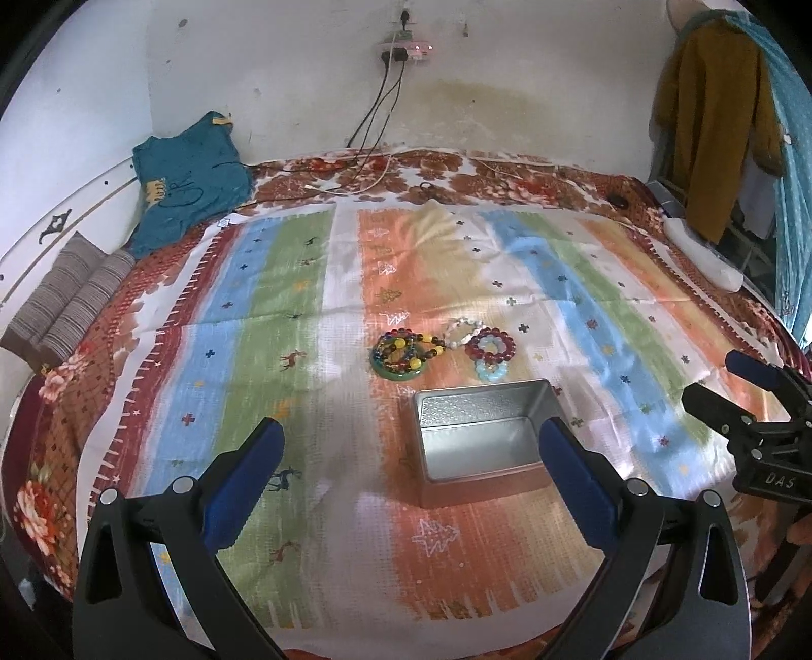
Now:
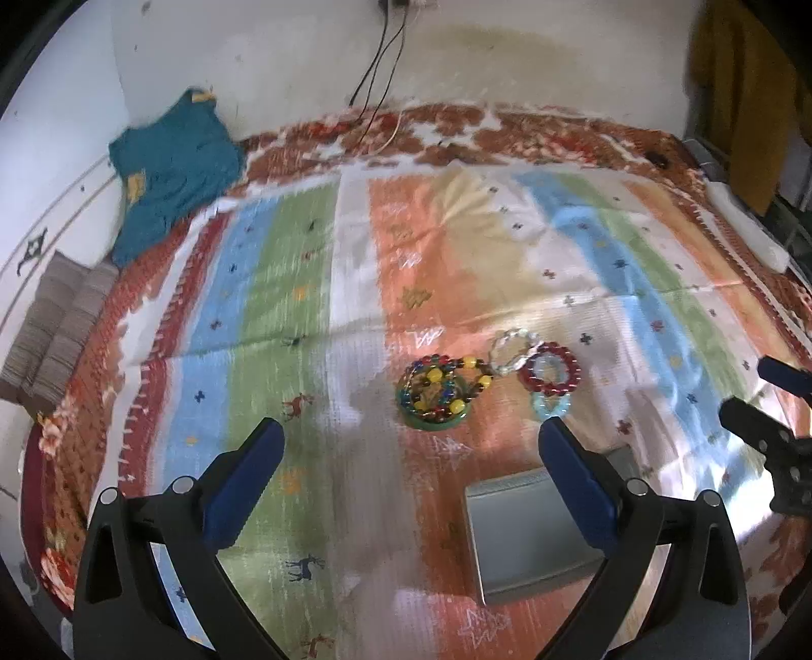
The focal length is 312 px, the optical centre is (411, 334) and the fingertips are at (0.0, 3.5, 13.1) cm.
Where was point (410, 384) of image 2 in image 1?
[381, 348]
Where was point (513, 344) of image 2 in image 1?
[462, 328]
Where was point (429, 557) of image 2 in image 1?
[388, 467]
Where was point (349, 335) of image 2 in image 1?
[337, 313]
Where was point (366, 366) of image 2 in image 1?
[348, 334]
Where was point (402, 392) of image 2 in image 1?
[374, 352]
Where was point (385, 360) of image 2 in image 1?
[363, 331]
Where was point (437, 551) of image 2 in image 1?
[395, 463]
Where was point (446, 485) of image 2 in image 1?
[404, 417]
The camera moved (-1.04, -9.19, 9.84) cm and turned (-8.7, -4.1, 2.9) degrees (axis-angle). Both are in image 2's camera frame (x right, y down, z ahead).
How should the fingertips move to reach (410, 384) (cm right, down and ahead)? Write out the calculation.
Same point in image 1: (381, 348)
Lens distortion: small
With the camera's turn undone = (381, 348) rotated by (8.7, 4.1, -2.9) degrees = (403, 301)
Shift in y = 301 - 384 = -83 px
Pixels from centre = 301 - 334 = -33 px
Depth = (focal length · move down - pixels from centre · move ahead) / shift = (312 · (-9.19) - (-33) · 9.84) / (-83) = (-2867.28 - (-324.72)) / (-83) = -2542.56 / (-83) = 30.6 cm
Right of the camera = (x - centre x) · depth / focal length = (410 - 411) · 30.6 / 312 = -0.1 cm
Down from the camera = (y - centre y) · depth / focal length = (384 - 334) · 30.6 / 312 = 4.9 cm
From the fingertips = (right, down, depth) - fingertips = (-0.1, 4.9, 30.6) - (0.0, 3.5, 13.1) = (-0.1, 1.4, 17.5) cm
Would the fingertips close on that exact spot? no
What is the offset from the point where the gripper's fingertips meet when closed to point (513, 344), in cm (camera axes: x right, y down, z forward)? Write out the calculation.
Same point in image 1: (462, 328)
Lens distortion: small
With the camera's turn undone = (462, 328) rotated by (8.7, 4.1, -2.9) degrees = (485, 276)
Shift in y = 276 - 344 = -68 px
Pixels from centre = 276 - 334 = -58 px
Depth = (focal length · move down - pixels from centre · move ahead) / shift = (312 · (-9.19) - (-58) · 9.84) / (-68) = (-2867.28 - (-570.72)) / (-68) = -2296.56 / (-68) = 33.8 cm
Right of the camera ≈ 11.4 cm
Down from the camera ≈ 1.1 cm
From the fingertips = (right, down, depth) - fingertips = (11.4, 1.1, 33.8) - (0.0, 3.5, 13.1) = (11.4, -2.4, 20.7) cm
Would the fingertips close on that exact spot? no
